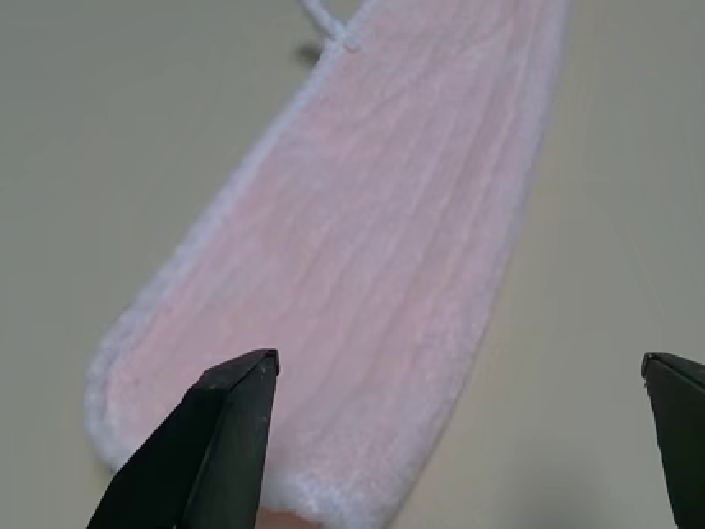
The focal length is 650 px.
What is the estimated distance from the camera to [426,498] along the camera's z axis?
0.579 ft

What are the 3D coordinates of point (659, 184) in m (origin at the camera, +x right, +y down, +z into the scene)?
(0.122, -0.032, 0.250)

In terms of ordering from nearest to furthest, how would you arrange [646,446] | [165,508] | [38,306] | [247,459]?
[165,508] < [247,459] < [646,446] < [38,306]

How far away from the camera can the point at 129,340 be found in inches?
8.70

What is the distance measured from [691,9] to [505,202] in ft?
0.636

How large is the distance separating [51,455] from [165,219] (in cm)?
11.0

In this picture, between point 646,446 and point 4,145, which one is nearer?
point 646,446

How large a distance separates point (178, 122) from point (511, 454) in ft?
0.779

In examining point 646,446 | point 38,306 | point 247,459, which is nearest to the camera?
point 247,459

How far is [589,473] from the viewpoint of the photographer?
173mm

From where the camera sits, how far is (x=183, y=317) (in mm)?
224

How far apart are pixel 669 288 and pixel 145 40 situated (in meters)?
0.332

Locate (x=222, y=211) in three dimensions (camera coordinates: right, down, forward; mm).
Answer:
(-51, -21, 264)

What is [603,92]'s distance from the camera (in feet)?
0.981

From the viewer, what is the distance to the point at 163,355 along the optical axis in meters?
0.212

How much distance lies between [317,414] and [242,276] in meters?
0.066

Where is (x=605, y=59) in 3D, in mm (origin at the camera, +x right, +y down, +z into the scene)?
(126, -102, 319)

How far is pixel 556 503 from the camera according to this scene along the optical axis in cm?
16.9

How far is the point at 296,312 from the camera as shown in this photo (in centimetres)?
21.8

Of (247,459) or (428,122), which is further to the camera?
(428,122)

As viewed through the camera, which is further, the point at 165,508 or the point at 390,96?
the point at 390,96

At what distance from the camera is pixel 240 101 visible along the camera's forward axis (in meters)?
0.339

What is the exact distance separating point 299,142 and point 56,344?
0.414 ft
